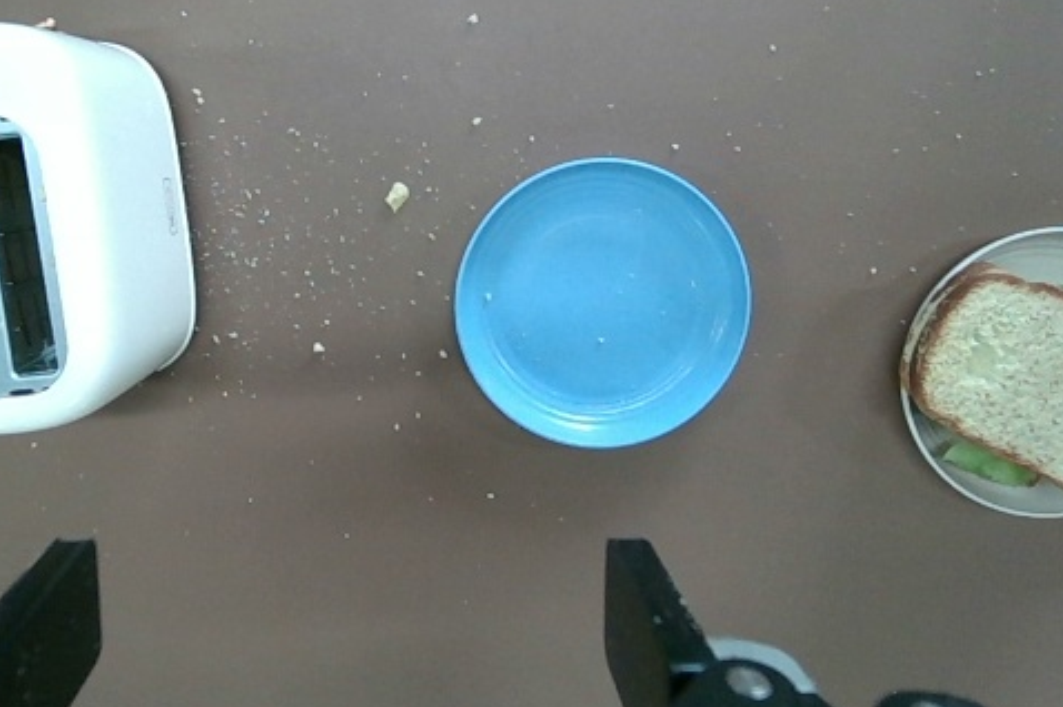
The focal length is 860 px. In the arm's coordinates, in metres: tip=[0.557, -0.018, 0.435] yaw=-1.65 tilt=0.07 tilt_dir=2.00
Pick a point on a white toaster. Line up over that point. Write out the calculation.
White toaster: pixel (14, 154)
Spot straight below the gripper: (436, 242)
Gap right in the image ~ -0.222 m
Gap up in the image ~ 0.070 m
Image right, in the arm's axes = (cos(yaw), sin(yaw)) = (cos(-1.65), sin(-1.65)) = (-0.079, -0.997)
Image up, in the arm's axes = (-sin(yaw), cos(yaw)) = (0.997, -0.079)
Move = gap right * image right + gap up * image up = -0.222 * (-0.079, -0.997) + 0.070 * (0.997, -0.079) = (0.087, 0.216) m
Target = tip + move = (0.557, -0.018) + (0.087, 0.216) = (0.644, 0.198) m
Length of the move = sqrt(0.087**2 + 0.216**2) = 0.233 m
Lined up before the move (within 0.02 m)? 0.233 >= 0.02, so no
